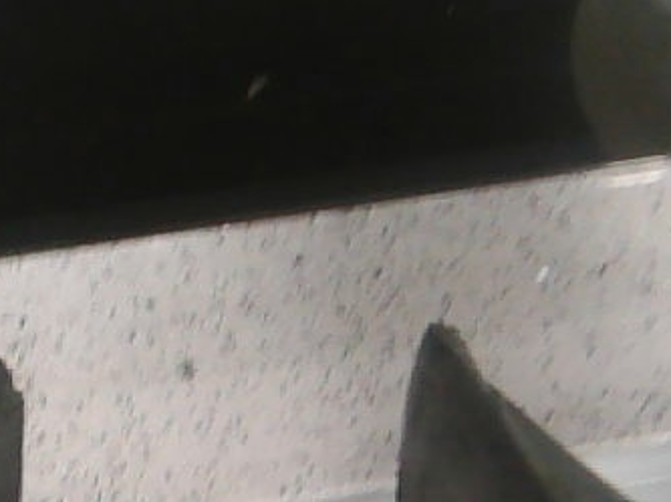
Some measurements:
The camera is 284 millimeters above the counter.
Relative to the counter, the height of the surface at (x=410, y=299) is 0 millimeters.
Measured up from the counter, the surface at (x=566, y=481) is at 194 millimeters.
